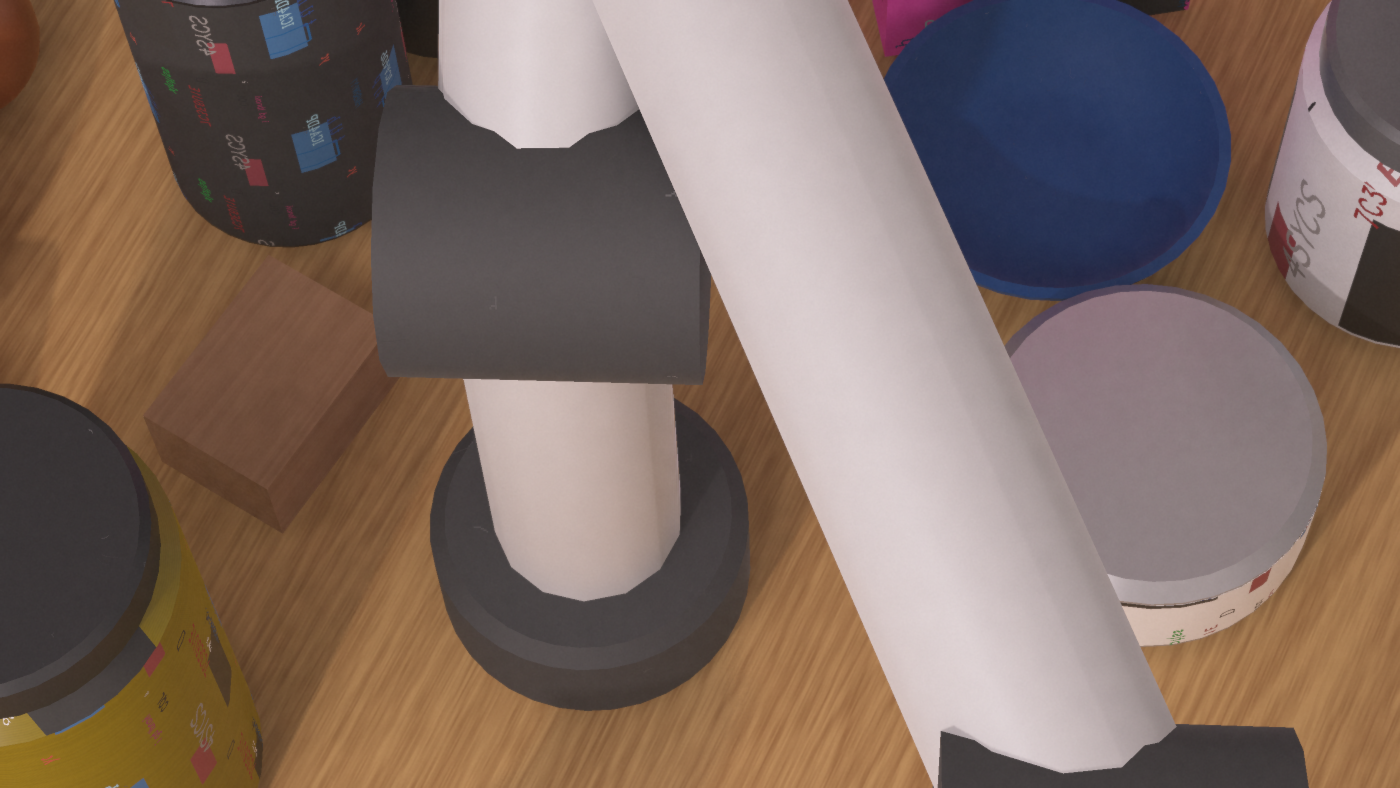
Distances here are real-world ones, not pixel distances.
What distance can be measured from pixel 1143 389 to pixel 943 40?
117 millimetres

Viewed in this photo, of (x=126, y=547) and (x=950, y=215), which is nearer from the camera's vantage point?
(x=126, y=547)

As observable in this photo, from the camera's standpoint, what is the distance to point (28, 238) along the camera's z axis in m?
0.84

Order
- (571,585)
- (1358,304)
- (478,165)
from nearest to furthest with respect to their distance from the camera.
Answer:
(478,165), (571,585), (1358,304)

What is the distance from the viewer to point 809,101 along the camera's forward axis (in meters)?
0.58

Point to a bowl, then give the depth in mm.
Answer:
[1063, 141], 841 mm

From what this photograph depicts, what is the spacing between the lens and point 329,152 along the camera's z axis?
79.7 centimetres

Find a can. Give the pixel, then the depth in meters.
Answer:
(1177, 449), 0.767 meters

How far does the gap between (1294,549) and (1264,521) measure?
0.047ft

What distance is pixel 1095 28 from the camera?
83.9cm

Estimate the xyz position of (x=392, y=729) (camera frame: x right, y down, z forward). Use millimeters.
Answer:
(-74, 81, 778)

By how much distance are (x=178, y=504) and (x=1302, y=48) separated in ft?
1.04

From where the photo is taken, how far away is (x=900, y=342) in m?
0.57

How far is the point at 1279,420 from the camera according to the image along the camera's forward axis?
0.77 metres

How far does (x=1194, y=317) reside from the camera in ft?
2.57

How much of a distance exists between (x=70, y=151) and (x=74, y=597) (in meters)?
0.24

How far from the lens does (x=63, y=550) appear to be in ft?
2.12

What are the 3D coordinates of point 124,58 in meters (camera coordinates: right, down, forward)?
(-0.154, -0.090, 0.864)

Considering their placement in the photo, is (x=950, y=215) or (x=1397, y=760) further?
(x=950, y=215)
